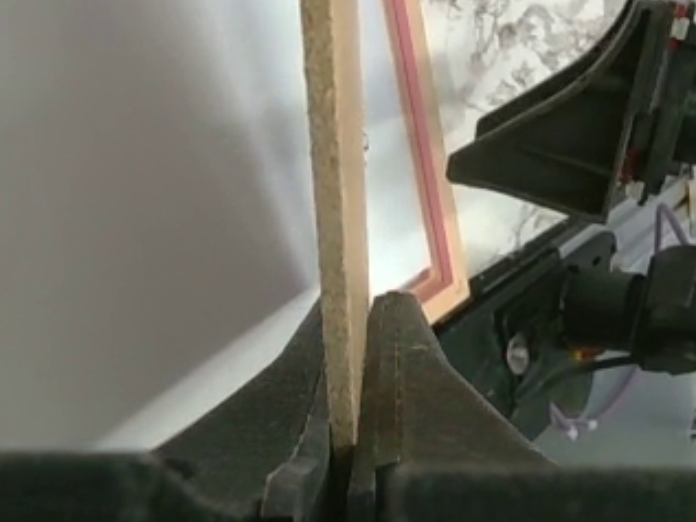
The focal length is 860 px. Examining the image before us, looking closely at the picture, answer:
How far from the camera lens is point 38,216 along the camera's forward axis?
1.143 feet

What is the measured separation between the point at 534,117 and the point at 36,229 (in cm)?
22.0

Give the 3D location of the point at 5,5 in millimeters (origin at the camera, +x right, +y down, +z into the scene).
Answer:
(-131, -98, 331)

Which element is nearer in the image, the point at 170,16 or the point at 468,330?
the point at 170,16

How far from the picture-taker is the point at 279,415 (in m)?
0.090

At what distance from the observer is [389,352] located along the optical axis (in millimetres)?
111

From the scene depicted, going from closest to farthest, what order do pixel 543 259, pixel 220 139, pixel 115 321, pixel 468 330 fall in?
pixel 115 321
pixel 220 139
pixel 468 330
pixel 543 259

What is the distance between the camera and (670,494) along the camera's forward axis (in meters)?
0.032

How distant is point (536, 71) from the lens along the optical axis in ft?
2.122

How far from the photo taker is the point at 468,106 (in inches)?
22.72

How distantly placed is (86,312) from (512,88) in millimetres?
373

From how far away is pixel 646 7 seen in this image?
1.133ft

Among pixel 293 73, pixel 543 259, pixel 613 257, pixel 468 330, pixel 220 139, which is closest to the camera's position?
pixel 220 139

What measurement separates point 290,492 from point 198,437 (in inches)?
0.85

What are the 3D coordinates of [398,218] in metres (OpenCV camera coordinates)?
(0.031, -0.026, 0.524)

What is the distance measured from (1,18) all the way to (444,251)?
0.297 meters

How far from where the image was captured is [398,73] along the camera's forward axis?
516mm

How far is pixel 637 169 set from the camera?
395 millimetres

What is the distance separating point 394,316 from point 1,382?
261 mm

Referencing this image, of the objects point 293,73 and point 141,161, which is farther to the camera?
point 293,73

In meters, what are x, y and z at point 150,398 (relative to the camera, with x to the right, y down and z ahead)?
(-0.087, 0.061, 0.395)

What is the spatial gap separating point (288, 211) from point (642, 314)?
295 mm
